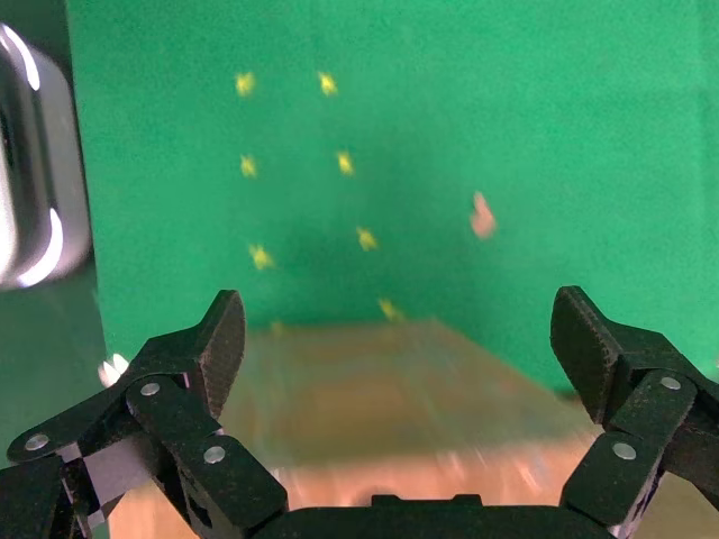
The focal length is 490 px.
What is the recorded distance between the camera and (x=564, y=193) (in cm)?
38.0

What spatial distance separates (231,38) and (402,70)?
0.432 feet

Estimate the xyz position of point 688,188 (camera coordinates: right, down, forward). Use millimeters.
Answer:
(258, -64, 378)

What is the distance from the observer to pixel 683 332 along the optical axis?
0.39 m

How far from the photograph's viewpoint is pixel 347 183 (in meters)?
0.38

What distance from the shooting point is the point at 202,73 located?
376mm

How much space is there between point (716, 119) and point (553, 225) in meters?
0.15

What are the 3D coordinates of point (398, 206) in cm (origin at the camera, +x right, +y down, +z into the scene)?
(3.0, -4.9, 38.3)

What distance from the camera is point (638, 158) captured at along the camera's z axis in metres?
0.38

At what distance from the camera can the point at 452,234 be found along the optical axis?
1.260ft

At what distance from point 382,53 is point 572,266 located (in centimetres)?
22.2

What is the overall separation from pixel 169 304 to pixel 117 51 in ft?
0.65

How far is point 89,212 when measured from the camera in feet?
1.27

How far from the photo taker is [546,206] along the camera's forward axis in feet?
1.25

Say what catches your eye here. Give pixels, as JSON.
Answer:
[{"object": "blurred box", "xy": [394, 394]}]
